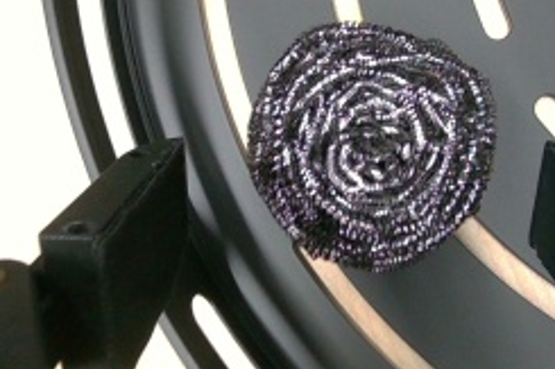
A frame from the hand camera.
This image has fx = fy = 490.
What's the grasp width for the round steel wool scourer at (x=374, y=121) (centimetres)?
around 5.6 cm
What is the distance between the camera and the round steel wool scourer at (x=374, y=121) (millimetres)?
around 108 mm
